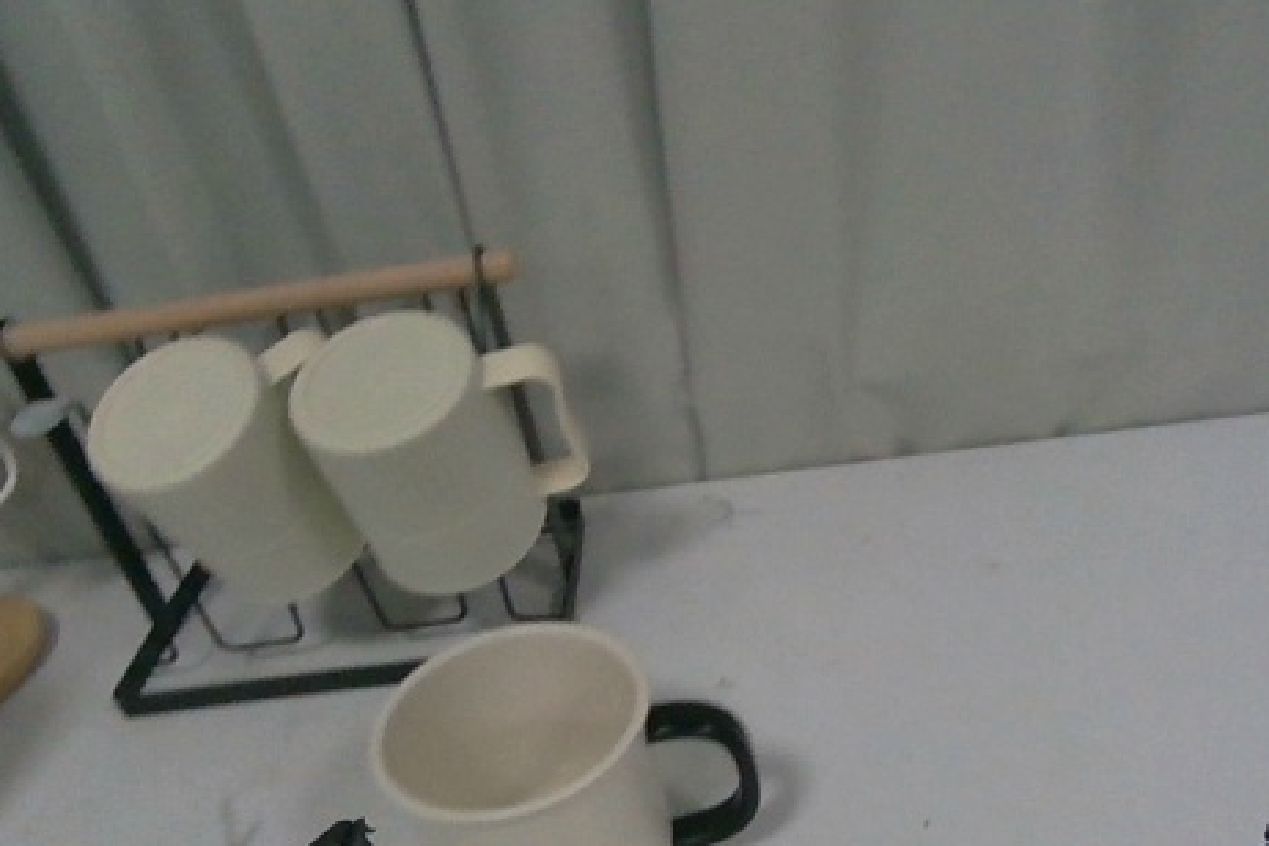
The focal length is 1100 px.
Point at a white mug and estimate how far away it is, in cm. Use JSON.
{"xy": [193, 438], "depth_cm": 41.7}
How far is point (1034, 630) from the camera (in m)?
0.483
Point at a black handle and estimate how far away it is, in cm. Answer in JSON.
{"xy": [718, 822], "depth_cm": 39.7}
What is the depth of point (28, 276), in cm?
51.9
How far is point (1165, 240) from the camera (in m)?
0.518
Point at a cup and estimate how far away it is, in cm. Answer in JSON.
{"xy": [509, 745], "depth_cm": 42.1}
